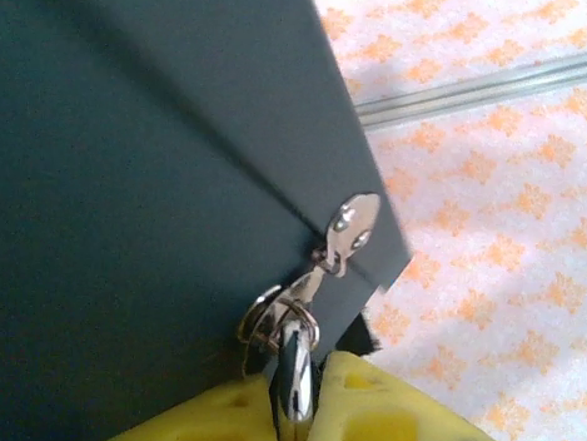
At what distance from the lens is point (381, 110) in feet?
2.66

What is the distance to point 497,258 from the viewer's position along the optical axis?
0.72 m

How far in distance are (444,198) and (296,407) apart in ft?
2.43

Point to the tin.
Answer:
[88,159]

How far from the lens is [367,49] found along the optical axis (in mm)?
698

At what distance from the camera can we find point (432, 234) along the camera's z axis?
0.75 meters

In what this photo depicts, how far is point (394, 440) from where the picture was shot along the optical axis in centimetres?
7.1

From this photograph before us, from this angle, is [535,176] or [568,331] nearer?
[568,331]

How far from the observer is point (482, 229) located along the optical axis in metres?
0.74

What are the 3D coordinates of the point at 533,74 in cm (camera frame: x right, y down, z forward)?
(38.5, -23.4, 77.8)

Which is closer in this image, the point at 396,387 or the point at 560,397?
the point at 396,387

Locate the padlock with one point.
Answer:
(275, 328)

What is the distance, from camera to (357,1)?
61.3 centimetres

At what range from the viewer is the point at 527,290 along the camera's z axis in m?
0.70

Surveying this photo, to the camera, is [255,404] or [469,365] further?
[469,365]

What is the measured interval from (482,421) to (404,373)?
0.12 meters

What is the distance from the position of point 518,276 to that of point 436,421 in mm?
710

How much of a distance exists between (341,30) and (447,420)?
65.3 centimetres

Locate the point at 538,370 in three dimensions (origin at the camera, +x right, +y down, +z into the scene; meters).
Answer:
(0.331, 0.202, 0.663)
